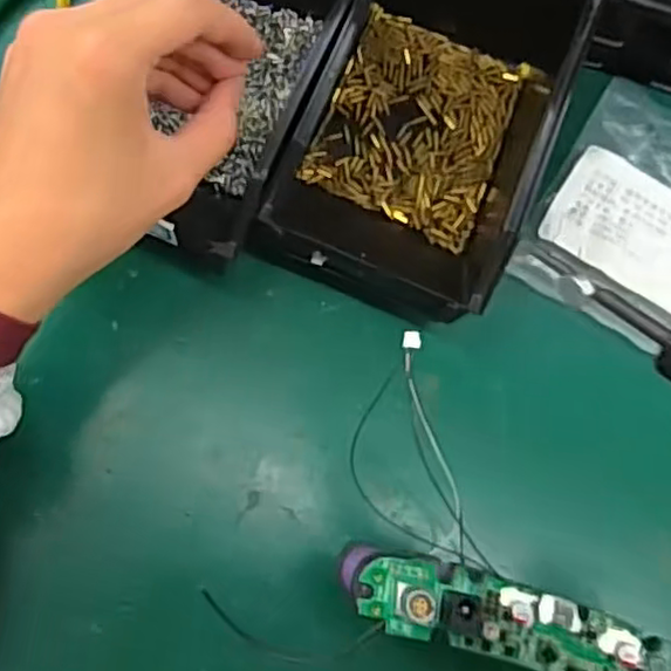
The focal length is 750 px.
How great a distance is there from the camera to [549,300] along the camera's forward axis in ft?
1.268

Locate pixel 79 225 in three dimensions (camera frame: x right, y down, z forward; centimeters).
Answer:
(-8.9, -3.8, 24.8)

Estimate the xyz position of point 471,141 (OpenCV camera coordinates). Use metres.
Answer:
(0.070, -0.104, 0.403)

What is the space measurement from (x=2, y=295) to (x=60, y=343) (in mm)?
111

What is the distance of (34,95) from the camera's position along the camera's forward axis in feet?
0.756

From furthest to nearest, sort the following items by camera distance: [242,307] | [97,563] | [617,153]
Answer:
[617,153] → [242,307] → [97,563]

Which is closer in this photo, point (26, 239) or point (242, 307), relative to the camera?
point (26, 239)

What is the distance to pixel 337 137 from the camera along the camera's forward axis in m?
0.390

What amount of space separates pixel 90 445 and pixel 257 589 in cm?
9.6

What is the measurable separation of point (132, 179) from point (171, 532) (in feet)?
0.549

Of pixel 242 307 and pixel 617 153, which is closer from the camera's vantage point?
pixel 242 307

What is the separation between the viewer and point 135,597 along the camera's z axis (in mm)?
335

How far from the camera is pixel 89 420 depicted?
0.346 m

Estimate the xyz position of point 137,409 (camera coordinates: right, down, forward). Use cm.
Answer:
(-9.4, 3.4, 35.4)

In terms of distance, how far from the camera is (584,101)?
1.356ft

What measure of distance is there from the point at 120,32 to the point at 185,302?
159 mm

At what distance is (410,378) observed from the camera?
375mm

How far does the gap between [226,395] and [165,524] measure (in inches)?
2.49

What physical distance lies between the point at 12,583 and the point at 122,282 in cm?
14.0

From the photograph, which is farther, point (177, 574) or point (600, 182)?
point (600, 182)

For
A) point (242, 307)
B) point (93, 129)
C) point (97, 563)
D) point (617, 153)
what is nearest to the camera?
point (93, 129)

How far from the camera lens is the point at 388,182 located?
0.390 m

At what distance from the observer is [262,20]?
394mm
